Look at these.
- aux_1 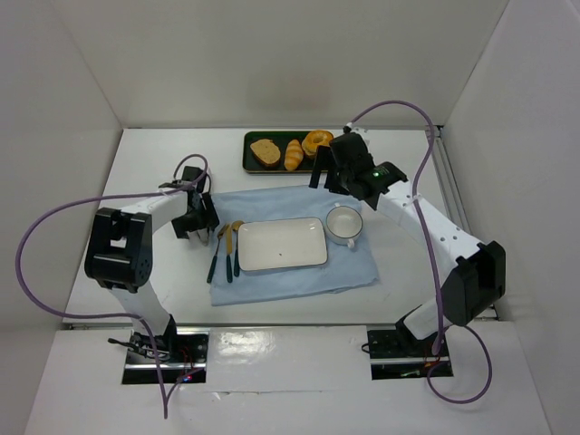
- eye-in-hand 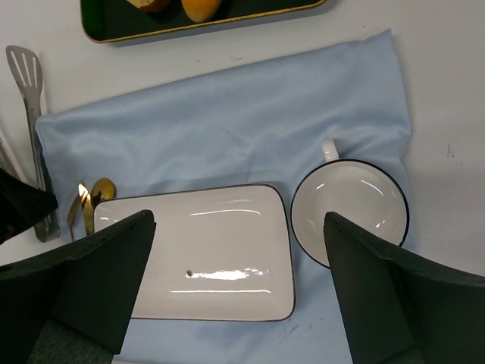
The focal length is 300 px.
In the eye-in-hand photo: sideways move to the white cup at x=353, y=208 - Right 11.3 cm.
